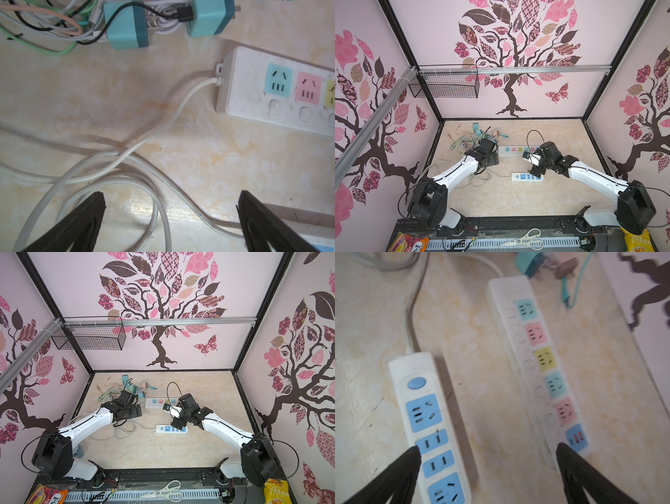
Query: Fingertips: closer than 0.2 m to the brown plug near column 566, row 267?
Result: no
